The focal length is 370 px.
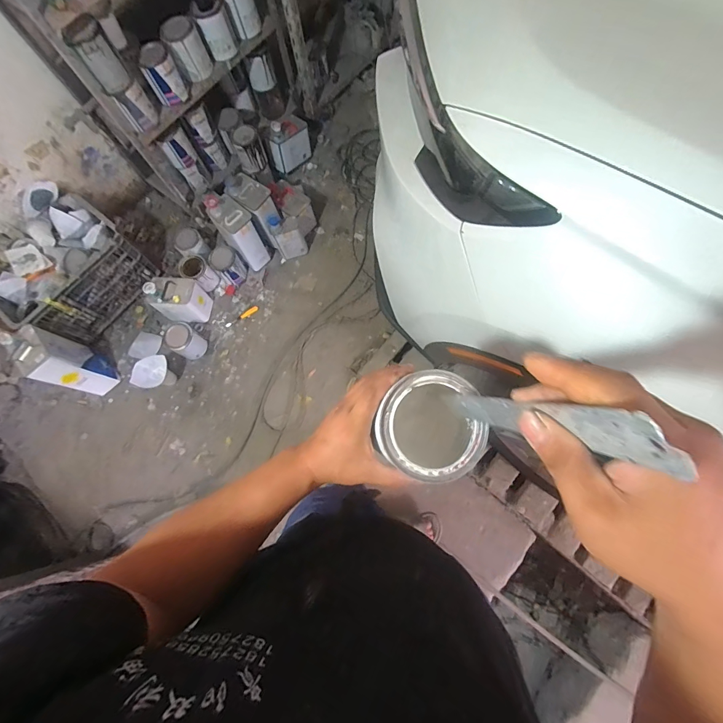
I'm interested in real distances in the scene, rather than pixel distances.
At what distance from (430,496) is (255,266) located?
3.745 ft

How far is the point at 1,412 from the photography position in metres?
1.457

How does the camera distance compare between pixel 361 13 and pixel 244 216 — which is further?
pixel 361 13

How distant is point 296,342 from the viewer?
148.0 cm

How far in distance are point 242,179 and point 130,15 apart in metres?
0.517

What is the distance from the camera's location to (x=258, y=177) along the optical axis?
5.267 feet

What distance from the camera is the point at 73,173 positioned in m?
1.440

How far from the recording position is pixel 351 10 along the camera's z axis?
1.692 metres

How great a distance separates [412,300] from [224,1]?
119.0 cm

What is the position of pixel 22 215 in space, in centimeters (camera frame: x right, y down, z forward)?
(-126.4, -54.4, 137.1)

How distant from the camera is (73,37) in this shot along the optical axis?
954 mm

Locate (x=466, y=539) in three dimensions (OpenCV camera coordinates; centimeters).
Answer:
(35.3, 59.6, 123.2)

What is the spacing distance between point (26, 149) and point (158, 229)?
1.612 ft

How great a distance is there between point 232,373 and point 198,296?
0.338 m

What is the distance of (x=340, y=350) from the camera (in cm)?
145.6

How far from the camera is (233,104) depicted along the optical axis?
1573mm

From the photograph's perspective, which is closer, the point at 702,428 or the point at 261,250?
the point at 702,428

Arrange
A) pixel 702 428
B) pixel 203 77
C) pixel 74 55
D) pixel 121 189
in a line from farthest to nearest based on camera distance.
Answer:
pixel 121 189, pixel 203 77, pixel 74 55, pixel 702 428

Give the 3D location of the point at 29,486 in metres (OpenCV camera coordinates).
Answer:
(-1.273, 0.480, 1.412)

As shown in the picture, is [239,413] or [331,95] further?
[331,95]

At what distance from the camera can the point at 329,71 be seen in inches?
68.39

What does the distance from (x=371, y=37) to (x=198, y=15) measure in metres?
0.868

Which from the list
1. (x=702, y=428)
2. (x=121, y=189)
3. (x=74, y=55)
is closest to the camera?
(x=702, y=428)
